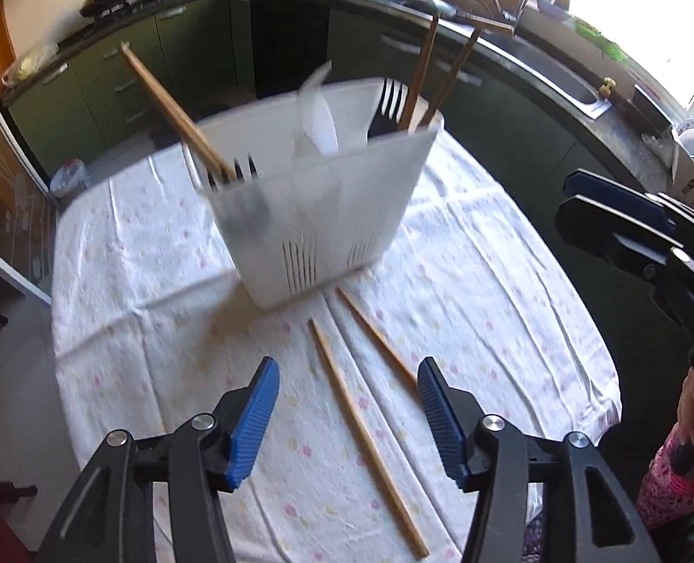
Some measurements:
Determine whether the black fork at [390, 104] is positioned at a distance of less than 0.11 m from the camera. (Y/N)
N

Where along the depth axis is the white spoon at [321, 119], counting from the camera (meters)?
0.172 m

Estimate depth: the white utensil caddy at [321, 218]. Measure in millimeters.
173 mm

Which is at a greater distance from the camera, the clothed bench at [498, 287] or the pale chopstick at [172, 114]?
the clothed bench

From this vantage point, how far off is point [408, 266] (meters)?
0.295 m

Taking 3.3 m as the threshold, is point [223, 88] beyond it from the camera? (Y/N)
N

